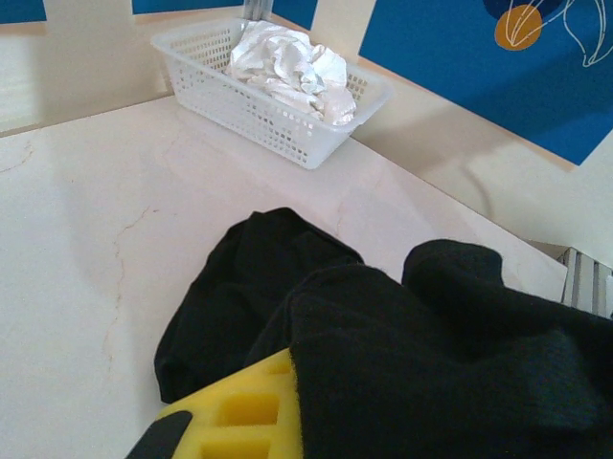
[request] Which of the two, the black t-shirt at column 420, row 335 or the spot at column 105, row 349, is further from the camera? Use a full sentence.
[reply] Ranking the black t-shirt at column 420, row 335 and the spot at column 105, row 349 by depth, the farther comes out as the spot at column 105, row 349.
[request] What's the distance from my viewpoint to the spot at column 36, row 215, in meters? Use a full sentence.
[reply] The spot at column 36, row 215 has a depth from the camera of 0.411 m.
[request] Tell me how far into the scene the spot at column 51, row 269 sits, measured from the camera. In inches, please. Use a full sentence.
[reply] Looking through the camera, the spot at column 51, row 269 is about 14.6 in away.
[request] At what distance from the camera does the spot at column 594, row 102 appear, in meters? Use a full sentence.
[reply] Relative to the camera, the spot at column 594, row 102 sits at a depth of 0.537 m.
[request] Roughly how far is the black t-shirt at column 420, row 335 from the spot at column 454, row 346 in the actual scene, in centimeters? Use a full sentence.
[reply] The segment joining the black t-shirt at column 420, row 335 and the spot at column 454, row 346 has a length of 0.6 cm.
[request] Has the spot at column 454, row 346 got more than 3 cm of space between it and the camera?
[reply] yes
